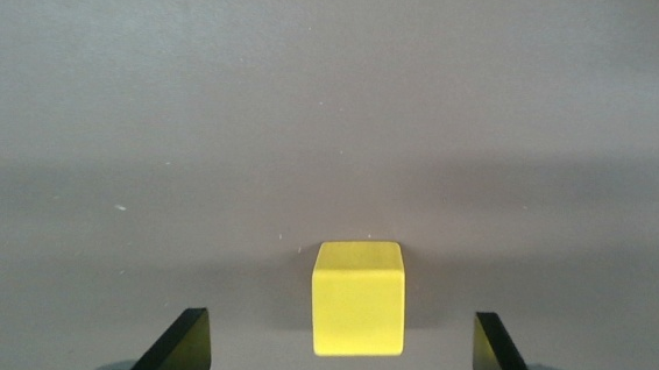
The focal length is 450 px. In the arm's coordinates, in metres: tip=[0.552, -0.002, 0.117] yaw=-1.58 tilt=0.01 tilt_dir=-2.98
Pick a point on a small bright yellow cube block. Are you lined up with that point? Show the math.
Small bright yellow cube block: at (358, 299)
Where the gripper would land: (356, 229)
Error right in the picture ≈ 0.002 m
Error up in the picture ≈ -0.024 m
Picture right, in the arm's axes = (cos(yaw), sin(yaw)) = (cos(-1.58), sin(-1.58)) = (-0.009, -1.000)
Picture up, in the arm's axes = (-sin(yaw), cos(yaw)) = (1.000, -0.009)
Move = error right × picture right + error up × picture up = 0.002 × (-0.009, -1.000) + (-0.024) × (1.000, -0.009) = (-0.024, -0.002) m
New position = tip + move = (0.552, -0.002) + (-0.024, -0.002) = (0.528, -0.004) m
Distance to move = √((-0.024)² + (-0.002)²) = 0.024 m
Lined up (within 0.02 m)? 0.024 ≥ 0.02, so no
